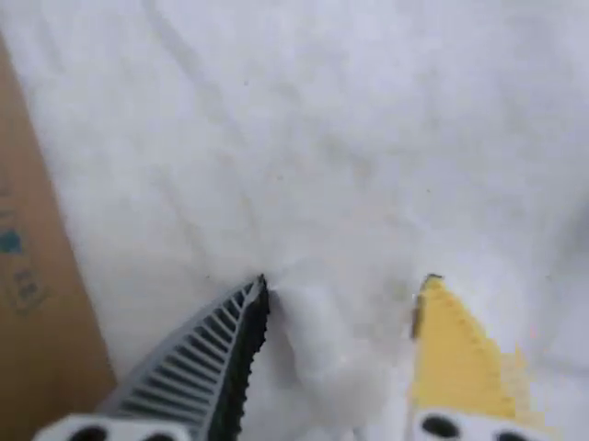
What's the distance to point column 258, row 197 from the camera position? Use a full sentence.
The distance between the lens and point column 258, row 197 is 0.136 m.

point column 546, row 165 further than 0.2 m from cam
no

Is it the case that point column 469, row 79 lies farther from the camera than point column 178, row 401?
yes

Taking 0.2 m as the threshold, is point column 166, row 234 beyond it from the camera?
no

Depth of point column 404, row 198 from the viewer? Use a full sentence.
Seen from the camera, point column 404, row 198 lies at a depth of 0.141 m.

